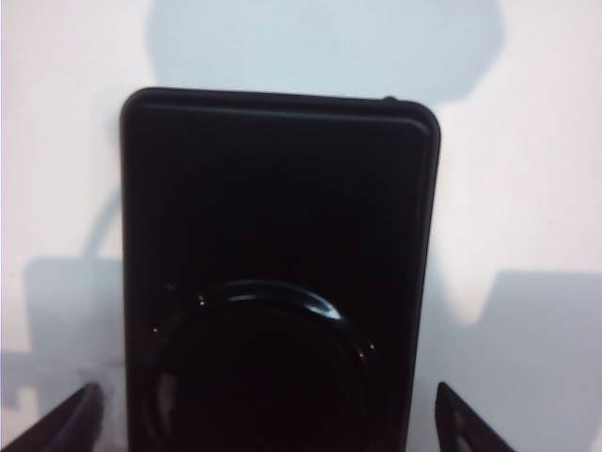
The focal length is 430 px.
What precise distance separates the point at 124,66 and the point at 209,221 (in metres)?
0.046

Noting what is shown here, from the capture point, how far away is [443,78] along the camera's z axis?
0.102 meters

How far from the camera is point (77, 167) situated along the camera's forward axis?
0.112 meters

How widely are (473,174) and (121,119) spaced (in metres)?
0.084

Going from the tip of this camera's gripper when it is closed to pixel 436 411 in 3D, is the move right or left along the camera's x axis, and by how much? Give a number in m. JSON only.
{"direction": "right", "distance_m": 0.035}

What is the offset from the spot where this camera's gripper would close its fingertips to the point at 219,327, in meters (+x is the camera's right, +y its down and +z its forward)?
(-0.011, -0.014, 0.001)

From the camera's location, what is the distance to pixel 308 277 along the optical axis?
3.83 inches

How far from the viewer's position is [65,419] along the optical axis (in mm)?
81

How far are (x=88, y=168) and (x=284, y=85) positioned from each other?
0.181ft

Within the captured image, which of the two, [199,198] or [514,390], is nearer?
[199,198]

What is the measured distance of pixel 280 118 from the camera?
9.1 cm

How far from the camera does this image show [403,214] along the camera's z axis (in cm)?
9.4

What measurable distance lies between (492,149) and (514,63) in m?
0.020

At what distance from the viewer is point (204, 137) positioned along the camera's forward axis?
0.304 feet

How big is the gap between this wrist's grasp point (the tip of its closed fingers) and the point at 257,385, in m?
0.005

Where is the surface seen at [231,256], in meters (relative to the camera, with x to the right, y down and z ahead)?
(-0.017, 0.007, 0.097)

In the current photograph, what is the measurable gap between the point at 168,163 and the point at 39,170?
0.044 m

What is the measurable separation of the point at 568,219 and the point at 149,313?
0.342ft

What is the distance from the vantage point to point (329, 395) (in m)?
0.100

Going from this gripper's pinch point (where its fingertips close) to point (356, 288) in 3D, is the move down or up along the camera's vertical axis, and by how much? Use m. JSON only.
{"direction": "up", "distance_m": 0.023}

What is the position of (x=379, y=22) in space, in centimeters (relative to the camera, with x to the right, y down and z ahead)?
(1.7, -4.8, 10.1)

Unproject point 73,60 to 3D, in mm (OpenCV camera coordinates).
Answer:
(-58, -41, 107)

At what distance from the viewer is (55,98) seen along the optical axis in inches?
4.29

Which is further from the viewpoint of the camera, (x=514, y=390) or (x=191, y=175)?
(x=514, y=390)
